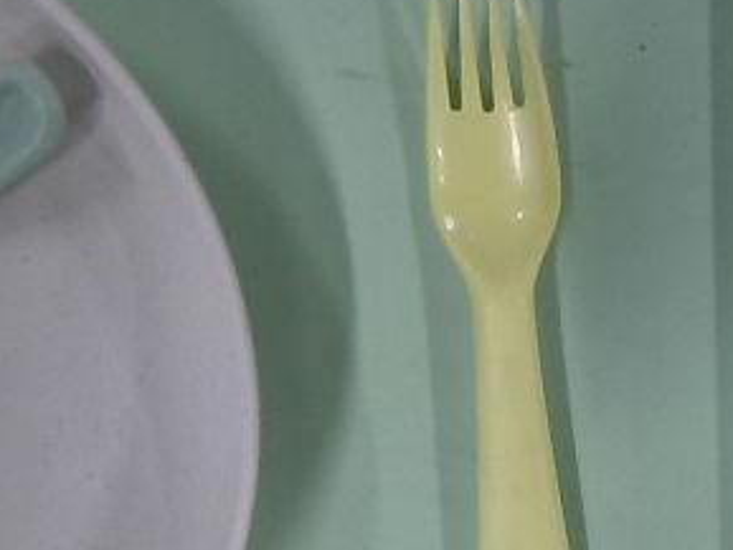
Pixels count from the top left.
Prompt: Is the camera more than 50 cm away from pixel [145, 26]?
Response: no

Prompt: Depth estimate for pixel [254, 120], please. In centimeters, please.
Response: That's 23.3 cm.

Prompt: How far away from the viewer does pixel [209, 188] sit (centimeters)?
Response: 23.7 cm.

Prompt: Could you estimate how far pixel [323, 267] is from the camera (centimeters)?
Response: It's roughly 23.6 cm from the lens.

